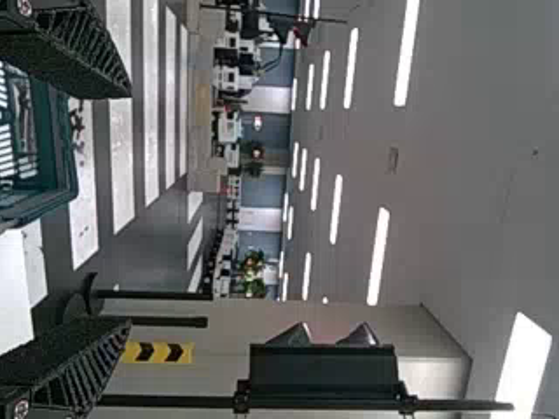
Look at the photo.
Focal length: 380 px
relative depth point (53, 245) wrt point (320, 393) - 0.40 m.
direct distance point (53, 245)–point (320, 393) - 1.70 m.
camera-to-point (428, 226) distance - 3.36 m.
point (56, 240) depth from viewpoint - 2.21 m.
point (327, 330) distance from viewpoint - 2.89 m.
